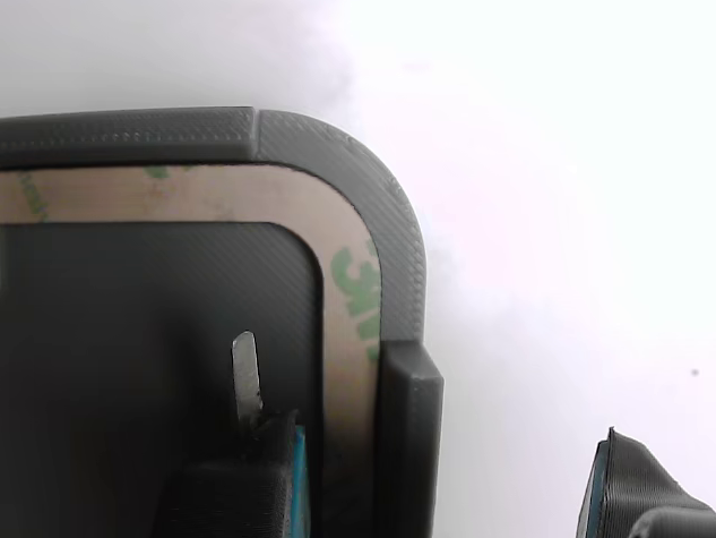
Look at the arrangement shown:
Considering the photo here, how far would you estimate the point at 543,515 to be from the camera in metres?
0.23

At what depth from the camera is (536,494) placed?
0.23 m

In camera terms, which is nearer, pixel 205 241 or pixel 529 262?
pixel 205 241

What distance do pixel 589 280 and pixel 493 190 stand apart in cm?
3.9

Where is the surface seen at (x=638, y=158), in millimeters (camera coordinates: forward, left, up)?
(208, -80, 32)

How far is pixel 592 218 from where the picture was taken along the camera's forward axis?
21.0 centimetres

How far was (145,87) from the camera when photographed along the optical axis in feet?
0.63

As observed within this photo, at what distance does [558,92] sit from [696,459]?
0.13m

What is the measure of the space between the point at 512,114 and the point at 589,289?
5.4 centimetres

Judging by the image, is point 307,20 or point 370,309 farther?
point 307,20

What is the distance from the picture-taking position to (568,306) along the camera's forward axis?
0.702ft

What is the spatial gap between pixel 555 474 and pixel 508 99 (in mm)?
112

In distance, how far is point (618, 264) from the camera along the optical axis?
21.3 centimetres

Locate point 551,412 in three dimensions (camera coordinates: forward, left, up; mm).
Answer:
(220, -56, -42)

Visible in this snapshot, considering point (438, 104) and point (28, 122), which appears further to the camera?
point (438, 104)

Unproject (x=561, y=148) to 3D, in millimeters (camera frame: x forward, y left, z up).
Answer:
(205, -55, 33)

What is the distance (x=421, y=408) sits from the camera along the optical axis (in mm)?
136

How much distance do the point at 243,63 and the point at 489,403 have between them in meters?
0.12

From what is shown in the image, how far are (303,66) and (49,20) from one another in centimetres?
7.3

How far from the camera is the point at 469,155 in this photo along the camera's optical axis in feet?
0.67

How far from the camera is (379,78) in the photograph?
198 millimetres
